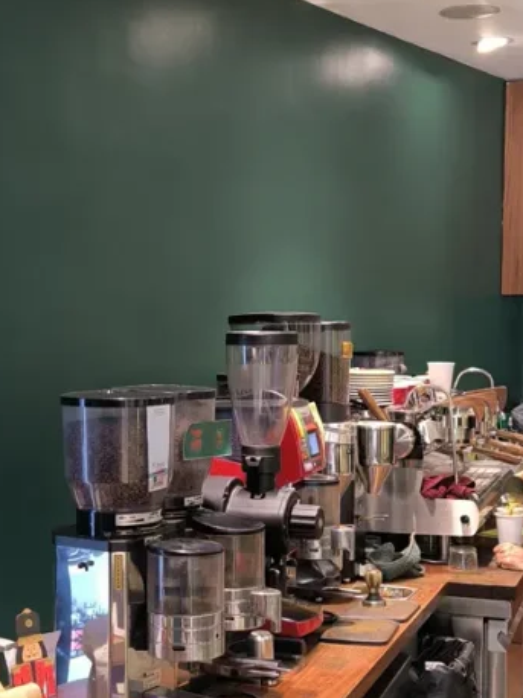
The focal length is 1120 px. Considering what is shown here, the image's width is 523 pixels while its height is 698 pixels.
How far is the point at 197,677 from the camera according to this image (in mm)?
2259

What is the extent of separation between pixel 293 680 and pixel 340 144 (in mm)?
2411

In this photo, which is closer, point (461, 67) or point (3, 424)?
point (3, 424)

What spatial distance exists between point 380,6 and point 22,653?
286 centimetres

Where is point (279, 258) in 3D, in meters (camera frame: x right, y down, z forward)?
(0.06, -0.31, 3.86)

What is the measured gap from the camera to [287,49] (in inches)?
153

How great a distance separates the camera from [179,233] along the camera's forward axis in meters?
3.33

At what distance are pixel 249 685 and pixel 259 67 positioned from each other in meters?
2.17

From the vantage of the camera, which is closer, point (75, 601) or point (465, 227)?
point (75, 601)

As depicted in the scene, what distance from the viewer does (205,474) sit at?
2.35 meters

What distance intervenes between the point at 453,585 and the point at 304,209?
147 centimetres

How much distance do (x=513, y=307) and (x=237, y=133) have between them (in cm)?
285

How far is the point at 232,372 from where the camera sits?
8.86 feet

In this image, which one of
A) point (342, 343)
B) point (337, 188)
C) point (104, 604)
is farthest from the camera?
point (337, 188)

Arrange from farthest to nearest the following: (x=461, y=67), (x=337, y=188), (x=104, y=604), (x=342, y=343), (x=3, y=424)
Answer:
(x=461, y=67)
(x=337, y=188)
(x=342, y=343)
(x=3, y=424)
(x=104, y=604)

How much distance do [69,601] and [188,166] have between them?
1694mm

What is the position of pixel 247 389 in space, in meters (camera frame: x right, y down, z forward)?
(-0.03, 0.10, 2.67)

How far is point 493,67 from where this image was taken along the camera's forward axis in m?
5.39

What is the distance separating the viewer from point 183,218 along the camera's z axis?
3.35 metres

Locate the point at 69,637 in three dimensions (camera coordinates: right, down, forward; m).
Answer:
(-0.35, 0.52, 2.01)

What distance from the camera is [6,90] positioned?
267cm

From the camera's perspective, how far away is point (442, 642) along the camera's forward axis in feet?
10.0

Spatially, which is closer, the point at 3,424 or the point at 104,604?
the point at 104,604
